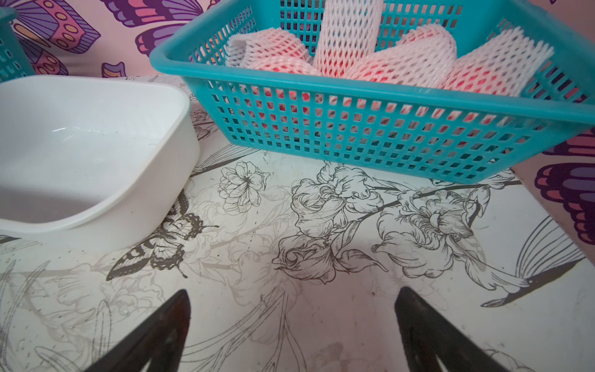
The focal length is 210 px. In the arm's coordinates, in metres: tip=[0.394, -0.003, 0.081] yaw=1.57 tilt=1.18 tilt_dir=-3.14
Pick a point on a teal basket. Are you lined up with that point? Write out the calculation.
Teal basket: at (370, 135)
Going straight down, the gripper lands at: (295, 329)
Error right in the image ~ 0.067 m
Error up in the image ~ 0.126 m
Image right, in the arm's axes = (cos(yaw), sin(yaw)) = (cos(1.57), sin(1.57)) = (0.001, 1.000)
Image up, in the arm's axes = (-sin(yaw), cos(yaw)) = (-1.000, 0.001)
Move = error right * image right + error up * image up = 0.067 * (0.001, 1.000) + 0.126 * (-1.000, 0.001) = (-0.126, 0.067) m
Target = tip + move = (0.394, -0.003) + (-0.126, 0.067) = (0.268, 0.064) m
Distance to move = sqrt((-0.126)**2 + 0.067**2) = 0.143 m
Lined up (within 0.02 m)? 0.143 >= 0.02, so no
